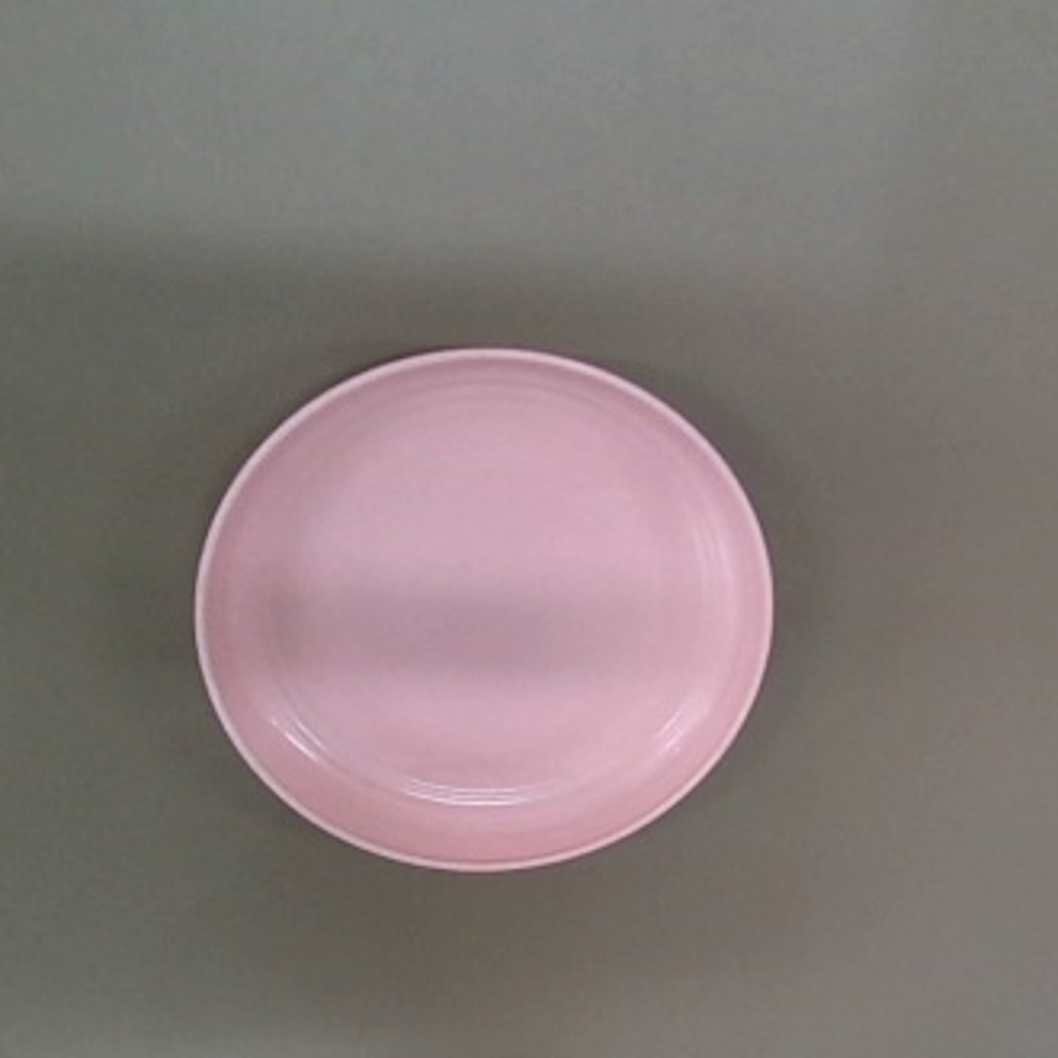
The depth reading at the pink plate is 0.45m.
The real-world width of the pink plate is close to 0.20m.
